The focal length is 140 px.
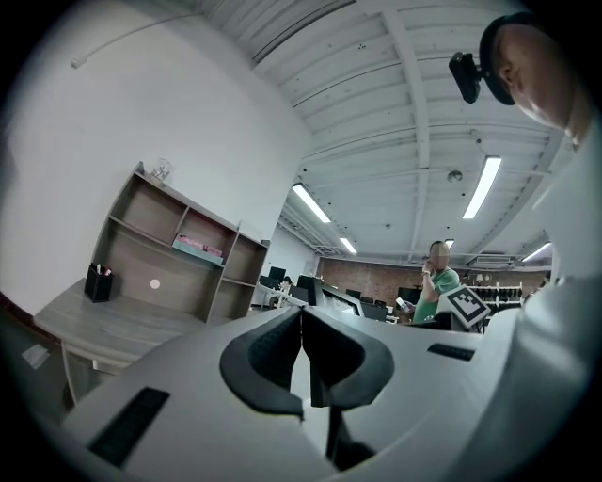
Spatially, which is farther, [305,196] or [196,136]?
[305,196]

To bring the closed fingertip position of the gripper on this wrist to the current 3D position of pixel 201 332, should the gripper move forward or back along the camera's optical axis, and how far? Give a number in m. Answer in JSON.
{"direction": "back", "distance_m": 0.048}

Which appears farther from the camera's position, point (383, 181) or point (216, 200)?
point (383, 181)

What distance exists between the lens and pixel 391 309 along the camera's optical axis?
380.3 cm

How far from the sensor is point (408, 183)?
6.172 feet

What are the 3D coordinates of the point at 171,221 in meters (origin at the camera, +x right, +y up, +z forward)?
(-0.673, 0.092, 0.596)

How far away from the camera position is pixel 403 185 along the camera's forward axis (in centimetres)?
197.3

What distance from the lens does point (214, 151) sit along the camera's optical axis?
74.6cm

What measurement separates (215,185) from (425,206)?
3.117 m

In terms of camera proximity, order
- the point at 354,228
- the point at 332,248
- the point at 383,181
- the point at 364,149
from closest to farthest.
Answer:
1. the point at 364,149
2. the point at 383,181
3. the point at 354,228
4. the point at 332,248

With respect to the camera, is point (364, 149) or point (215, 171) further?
point (364, 149)

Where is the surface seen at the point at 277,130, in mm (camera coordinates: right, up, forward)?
(-215, 1041, 1153)

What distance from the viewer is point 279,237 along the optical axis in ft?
15.643

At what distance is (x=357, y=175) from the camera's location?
213.0 centimetres

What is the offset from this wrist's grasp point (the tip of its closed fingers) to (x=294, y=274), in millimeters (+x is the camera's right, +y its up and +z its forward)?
(-183, -1267, 5097)

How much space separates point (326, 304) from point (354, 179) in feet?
8.074

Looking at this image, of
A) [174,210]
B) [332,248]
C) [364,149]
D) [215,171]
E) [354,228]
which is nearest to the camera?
[174,210]

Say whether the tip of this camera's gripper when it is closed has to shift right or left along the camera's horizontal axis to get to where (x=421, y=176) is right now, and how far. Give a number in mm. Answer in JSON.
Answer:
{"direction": "right", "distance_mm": 1615}

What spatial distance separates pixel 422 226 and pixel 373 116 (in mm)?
2605

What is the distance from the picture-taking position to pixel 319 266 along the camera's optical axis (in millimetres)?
5749

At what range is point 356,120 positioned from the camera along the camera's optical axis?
1.325 metres

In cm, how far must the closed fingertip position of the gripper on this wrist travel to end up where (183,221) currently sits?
85.1

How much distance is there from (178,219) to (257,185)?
60.5 cm

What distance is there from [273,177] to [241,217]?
474 mm

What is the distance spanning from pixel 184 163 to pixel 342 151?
191.4 centimetres

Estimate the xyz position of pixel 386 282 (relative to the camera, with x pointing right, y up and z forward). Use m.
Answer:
(3.105, -1.571, 4.515)

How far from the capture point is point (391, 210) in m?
2.639
